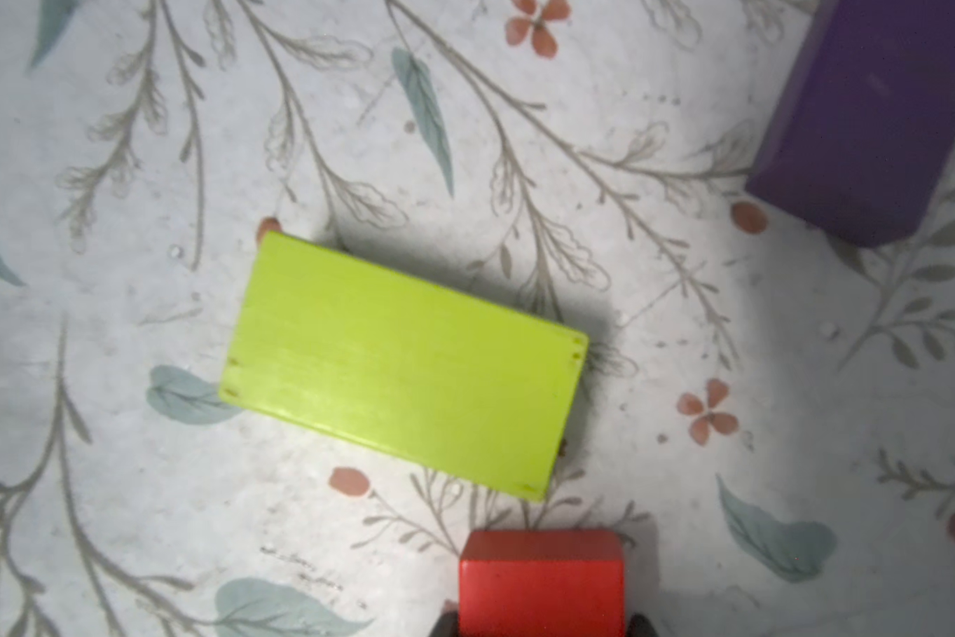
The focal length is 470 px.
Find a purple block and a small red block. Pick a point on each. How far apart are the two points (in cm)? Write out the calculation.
Purple block: pixel (893, 57), depth ≈ 8.2 cm
Small red block: pixel (543, 583), depth ≈ 8.4 cm
Difference in the image plane ≈ 10.6 cm
Depth difference = 8.4 − 8.2 = 0.2 cm
Straight-line distance = √(difference in the image plane² + depth difference²) = √(10.6² + 0.2²) = 10.6 cm
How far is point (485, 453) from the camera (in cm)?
8.3
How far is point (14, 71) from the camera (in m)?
0.095
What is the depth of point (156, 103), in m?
0.095
